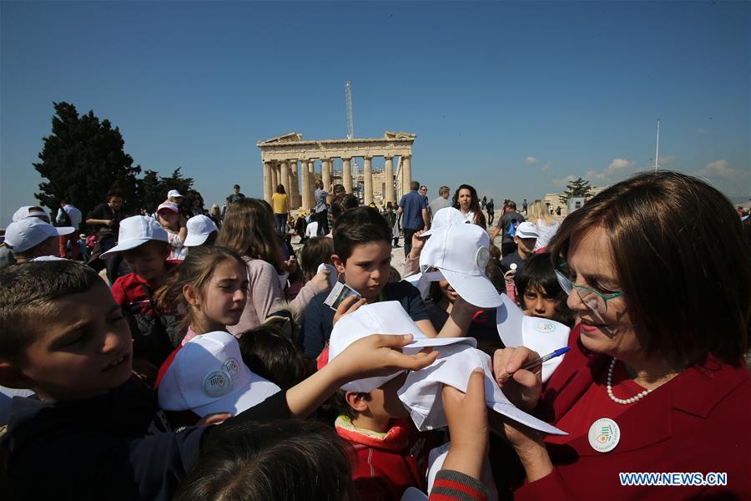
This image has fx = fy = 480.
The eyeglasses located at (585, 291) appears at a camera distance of 77.3 cm.
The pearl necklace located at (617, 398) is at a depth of 80.9 cm.
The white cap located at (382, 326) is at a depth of 81.4 cm.
